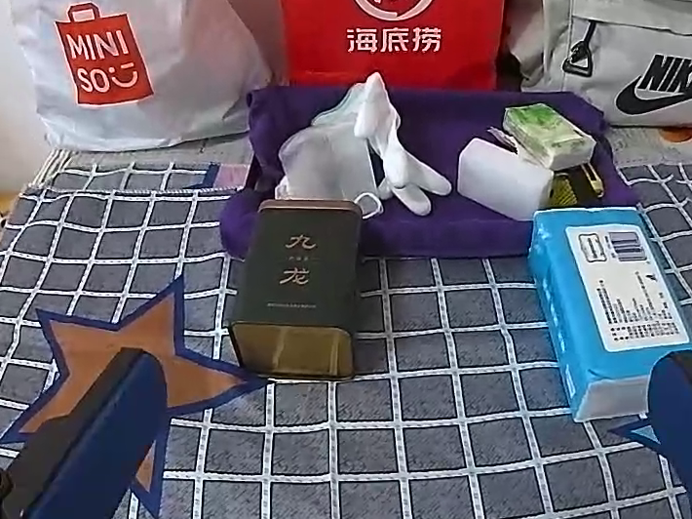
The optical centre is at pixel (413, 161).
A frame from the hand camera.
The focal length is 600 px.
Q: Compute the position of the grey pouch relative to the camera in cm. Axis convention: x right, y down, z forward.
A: [26.8, -14.3, 61.1]
